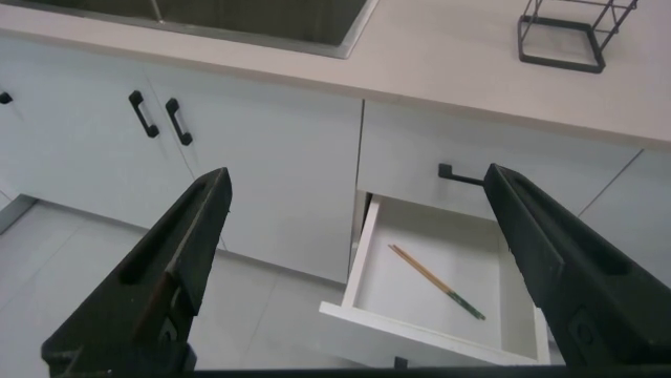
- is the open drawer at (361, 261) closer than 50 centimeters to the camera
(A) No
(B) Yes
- A
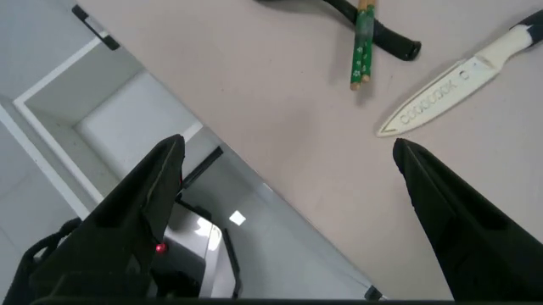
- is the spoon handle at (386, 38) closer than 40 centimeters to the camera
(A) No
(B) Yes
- B
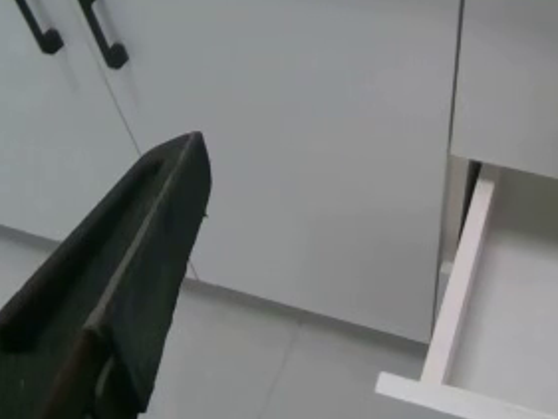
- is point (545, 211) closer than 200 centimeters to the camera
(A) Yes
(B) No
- A
